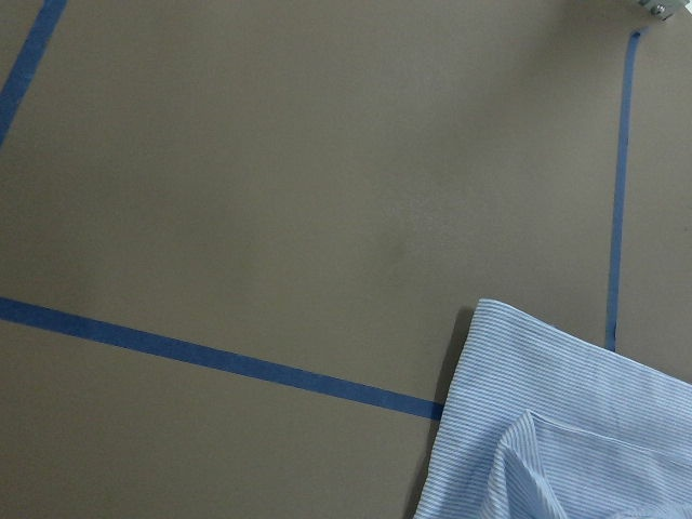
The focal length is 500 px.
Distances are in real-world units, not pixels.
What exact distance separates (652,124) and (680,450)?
255 mm

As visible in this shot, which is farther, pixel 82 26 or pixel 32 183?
pixel 82 26

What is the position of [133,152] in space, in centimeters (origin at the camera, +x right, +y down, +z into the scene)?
(-11.2, -5.8, 26.4)

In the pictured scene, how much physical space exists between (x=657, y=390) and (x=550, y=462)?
0.103 metres

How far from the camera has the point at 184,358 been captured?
254 millimetres

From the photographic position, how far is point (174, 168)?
0.270 metres

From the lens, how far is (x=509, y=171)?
0.351 meters

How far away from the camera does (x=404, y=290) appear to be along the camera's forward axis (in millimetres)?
305

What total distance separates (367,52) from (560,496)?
0.307 metres

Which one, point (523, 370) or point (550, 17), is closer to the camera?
point (523, 370)

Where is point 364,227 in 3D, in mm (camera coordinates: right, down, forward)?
(11, -21, 303)

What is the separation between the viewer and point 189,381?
0.831ft

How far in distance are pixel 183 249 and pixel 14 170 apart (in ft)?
0.285

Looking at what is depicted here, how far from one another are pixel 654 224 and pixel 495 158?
15.1cm

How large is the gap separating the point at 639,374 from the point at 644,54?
27.3 centimetres

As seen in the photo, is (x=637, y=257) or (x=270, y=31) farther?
(x=637, y=257)

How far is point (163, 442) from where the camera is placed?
24.4cm

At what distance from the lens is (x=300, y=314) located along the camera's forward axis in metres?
0.279

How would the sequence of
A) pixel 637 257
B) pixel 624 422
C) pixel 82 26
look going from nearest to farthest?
pixel 82 26 < pixel 624 422 < pixel 637 257

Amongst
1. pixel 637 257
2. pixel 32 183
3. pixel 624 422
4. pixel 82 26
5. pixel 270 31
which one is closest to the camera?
pixel 32 183

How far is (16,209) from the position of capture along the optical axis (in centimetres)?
24.0

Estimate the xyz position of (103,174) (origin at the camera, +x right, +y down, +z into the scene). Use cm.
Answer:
(-12.4, -4.5, 25.7)

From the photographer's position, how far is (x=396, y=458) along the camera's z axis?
0.934 ft
